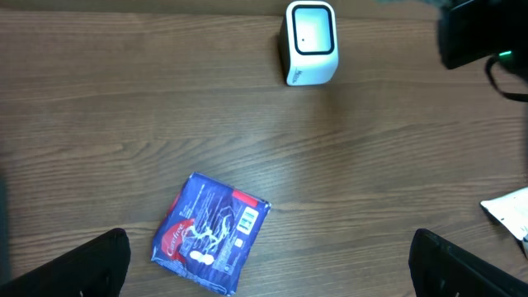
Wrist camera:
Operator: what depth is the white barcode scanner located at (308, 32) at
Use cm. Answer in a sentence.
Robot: Along the camera's viewing axis, the white barcode scanner located at (308, 32) is 45.0 cm out.
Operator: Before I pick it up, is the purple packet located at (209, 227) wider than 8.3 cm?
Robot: Yes.
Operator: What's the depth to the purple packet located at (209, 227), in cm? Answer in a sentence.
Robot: The purple packet located at (209, 227) lies at roughly 34.4 cm from the camera.
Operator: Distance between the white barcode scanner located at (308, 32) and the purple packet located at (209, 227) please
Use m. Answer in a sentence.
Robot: In the real scene, the white barcode scanner located at (308, 32) and the purple packet located at (209, 227) are separated by 0.347 m, point to point.
